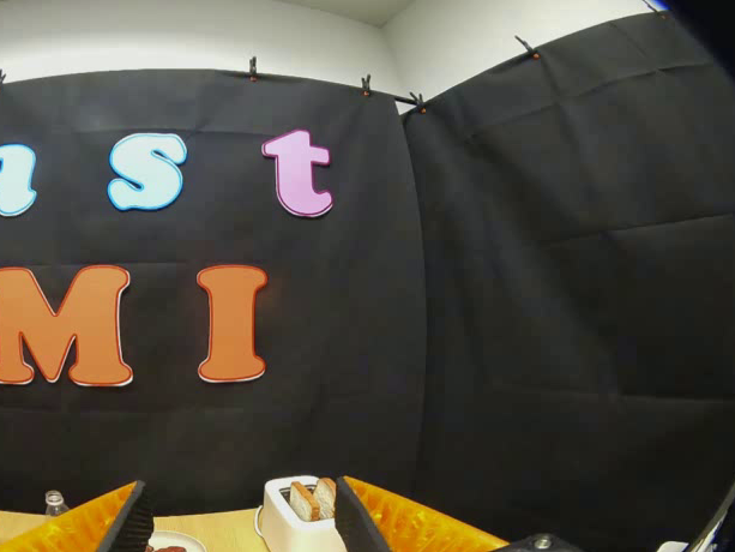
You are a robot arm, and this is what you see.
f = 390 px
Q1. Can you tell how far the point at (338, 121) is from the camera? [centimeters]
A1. 109.1 centimeters

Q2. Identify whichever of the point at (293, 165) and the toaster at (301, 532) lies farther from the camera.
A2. The point at (293, 165)

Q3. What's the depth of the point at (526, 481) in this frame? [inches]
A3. 28.7 inches

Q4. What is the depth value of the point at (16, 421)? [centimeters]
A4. 53.7 centimeters

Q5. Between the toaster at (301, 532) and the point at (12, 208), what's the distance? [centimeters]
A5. 101.7 centimeters

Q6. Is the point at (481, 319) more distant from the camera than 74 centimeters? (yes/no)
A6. Yes

